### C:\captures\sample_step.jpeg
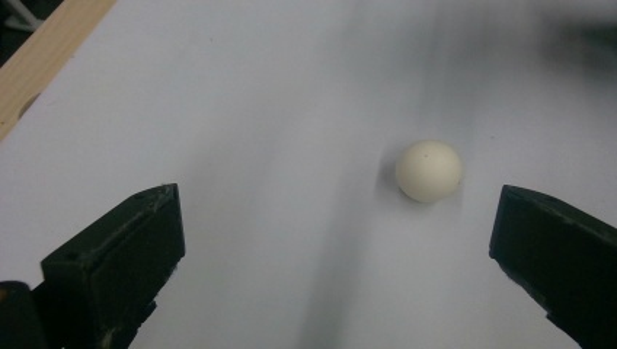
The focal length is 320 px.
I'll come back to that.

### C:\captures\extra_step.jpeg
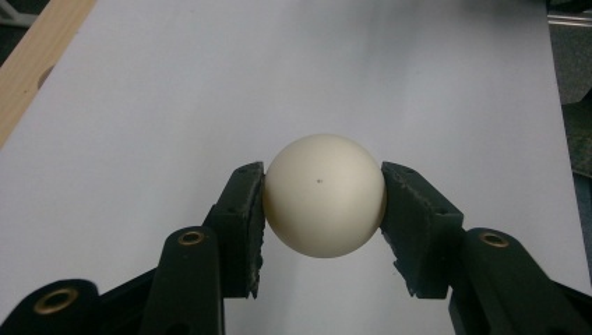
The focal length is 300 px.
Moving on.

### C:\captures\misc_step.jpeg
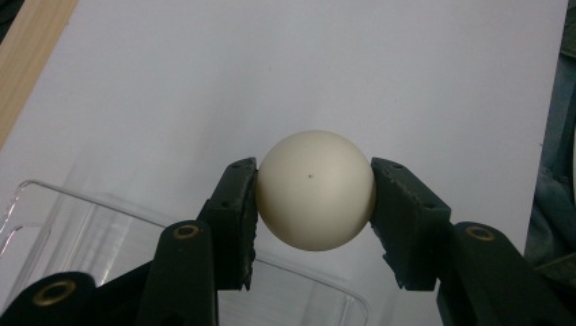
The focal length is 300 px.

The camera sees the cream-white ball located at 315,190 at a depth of seven centimetres.
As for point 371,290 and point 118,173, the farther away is point 118,173.
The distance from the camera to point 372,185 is eight centimetres.
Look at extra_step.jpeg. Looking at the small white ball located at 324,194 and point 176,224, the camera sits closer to the small white ball located at 324,194.
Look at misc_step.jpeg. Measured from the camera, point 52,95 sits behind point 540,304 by twenty-seven centimetres.
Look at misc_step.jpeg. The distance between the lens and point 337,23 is thirty centimetres.
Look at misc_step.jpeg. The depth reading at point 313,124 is twenty-eight centimetres.
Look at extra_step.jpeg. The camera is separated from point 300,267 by twenty-two centimetres.
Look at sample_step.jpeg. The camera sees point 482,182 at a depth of twenty-two centimetres.
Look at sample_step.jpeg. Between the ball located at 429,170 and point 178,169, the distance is eighteen centimetres.
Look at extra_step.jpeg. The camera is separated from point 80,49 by thirty-three centimetres.
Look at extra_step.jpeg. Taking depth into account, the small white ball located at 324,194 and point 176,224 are twenty centimetres apart.
